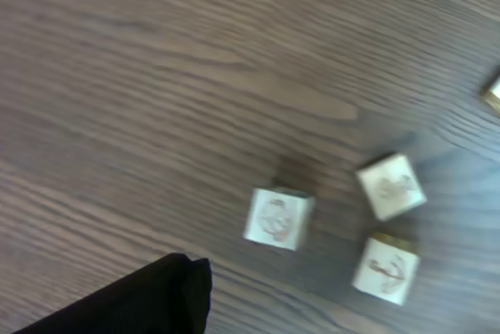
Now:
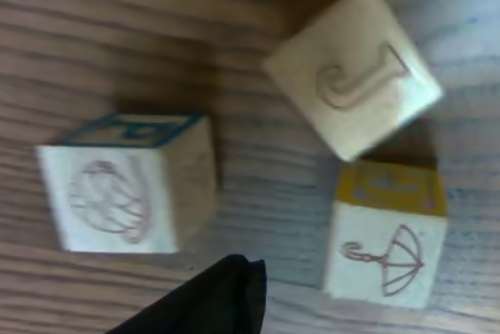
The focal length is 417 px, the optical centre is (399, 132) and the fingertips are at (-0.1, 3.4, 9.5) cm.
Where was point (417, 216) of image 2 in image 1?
[405, 252]
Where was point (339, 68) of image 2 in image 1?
[386, 181]
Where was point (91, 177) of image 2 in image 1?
[272, 205]
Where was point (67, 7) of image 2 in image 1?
[270, 136]
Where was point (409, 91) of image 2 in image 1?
[412, 195]
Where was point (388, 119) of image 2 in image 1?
[401, 205]
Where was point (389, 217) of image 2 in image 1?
[393, 250]
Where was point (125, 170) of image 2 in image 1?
[288, 206]
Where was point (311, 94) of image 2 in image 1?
[374, 189]
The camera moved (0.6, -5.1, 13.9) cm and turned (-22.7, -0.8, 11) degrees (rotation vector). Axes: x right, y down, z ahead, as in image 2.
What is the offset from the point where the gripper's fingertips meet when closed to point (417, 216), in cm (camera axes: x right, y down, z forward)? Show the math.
In image 1: (405, 252)
Lens distortion: small
With the camera's turn undone = (405, 252) rotated by (22.7, 0.8, -11) degrees = (417, 81)
Shift in y = 81 - 216 = -135 px
Pixels from centre = 81 - 132 = -51 px
Depth = (focal length × move down - pixels from centre × move ahead) / shift = (417 × (-5.1) - (-51) × 13.9) / (-135) = (-2126.7 - (-708.9)) / (-135) = -1417.8 / (-135) = 10.5 cm
Right of the camera = (x - centre x) × depth / focal length = (417 - 399) × 10.5 / 417 = 0.5 cm
Down from the camera = (y - centre y) × depth / focal length = (216 - 132) × 10.5 / 417 = 2.1 cm
Offset = (right, down, depth) - fingertips = (0.5, 2.1, 10.5) - (-0.1, 3.4, 9.5) = (0.6, -1.3, 1.0) cm
Between the fingers? maybe
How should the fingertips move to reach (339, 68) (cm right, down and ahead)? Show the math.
In image 1: (386, 181)
Lens distortion: small
With the camera's turn undone = (386, 181) rotated by (22.7, 0.8, -11) degrees = (385, 15)
Shift in y = 15 - 68 = -53 px
Pixels from centre = 15 - 132 = -117 px
Depth = (focal length × move down - pixels from centre × move ahead) / shift = (417 × (-5.1) - (-117) × 13.9) / (-53) = (-2126.7 - (-1626.3)) / (-53) = -500.4 / (-53) = 9.4 cm
Right of the camera = (x - centre x) × depth / focal length = (339 - 399) × 9.4 / 417 = -1.4 cm
Down from the camera = (y - centre y) × depth / focal length = (68 - 132) × 9.4 / 417 = -1.4 cm
Offset = (right, down, depth) - fingertips = (-1.4, -1.4, 9.4) - (-0.1, 3.4, 9.5) = (-1.3, -4.8, -0.1) cm
Between the fingers? no
